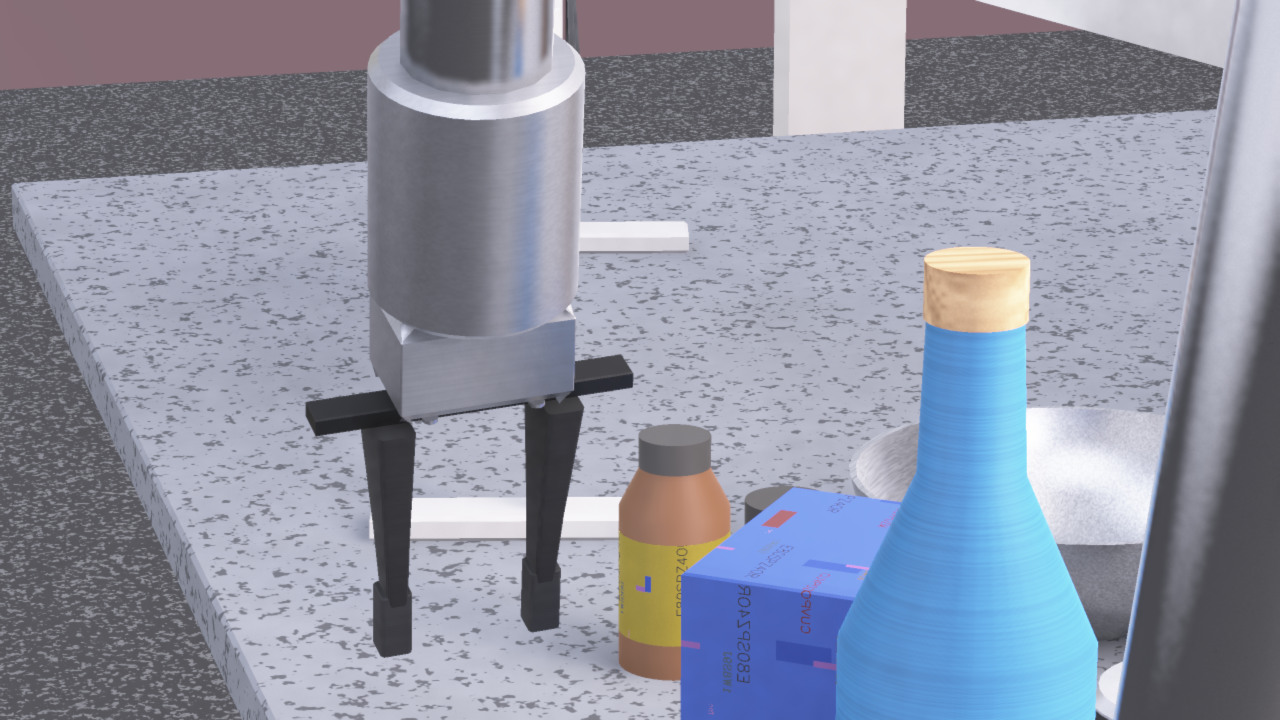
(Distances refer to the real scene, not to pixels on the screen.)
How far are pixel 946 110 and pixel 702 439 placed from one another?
415.8cm

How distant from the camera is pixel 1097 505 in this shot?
1.80m

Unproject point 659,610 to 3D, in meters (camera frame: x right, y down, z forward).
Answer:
(0.008, 0.103, 1.645)

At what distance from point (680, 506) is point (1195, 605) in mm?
737

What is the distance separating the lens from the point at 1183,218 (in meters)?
2.38

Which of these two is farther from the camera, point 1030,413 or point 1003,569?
point 1030,413

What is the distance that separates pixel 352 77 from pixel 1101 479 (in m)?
4.24

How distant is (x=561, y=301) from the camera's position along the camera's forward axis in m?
1.19

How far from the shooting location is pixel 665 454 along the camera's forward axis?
163.4 cm

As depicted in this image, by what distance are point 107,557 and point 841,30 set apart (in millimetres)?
877

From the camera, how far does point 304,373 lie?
6.803 ft

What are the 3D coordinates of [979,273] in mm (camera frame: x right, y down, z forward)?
(95, -24, 1123)

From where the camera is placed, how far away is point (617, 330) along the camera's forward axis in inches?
84.69

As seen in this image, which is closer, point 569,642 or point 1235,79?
point 1235,79

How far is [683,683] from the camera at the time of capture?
4.113 feet

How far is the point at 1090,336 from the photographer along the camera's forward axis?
7.024ft

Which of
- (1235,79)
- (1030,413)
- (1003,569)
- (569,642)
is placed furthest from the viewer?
(1030,413)

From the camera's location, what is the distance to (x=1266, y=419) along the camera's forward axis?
0.88 meters

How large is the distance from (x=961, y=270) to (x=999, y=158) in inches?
55.52

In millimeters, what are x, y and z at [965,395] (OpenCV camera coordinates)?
(92, 10, 1133)

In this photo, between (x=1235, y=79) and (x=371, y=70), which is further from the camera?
(x=371, y=70)

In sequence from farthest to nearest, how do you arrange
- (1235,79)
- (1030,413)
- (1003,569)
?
(1030,413) → (1003,569) → (1235,79)

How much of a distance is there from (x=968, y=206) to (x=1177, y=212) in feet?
0.41
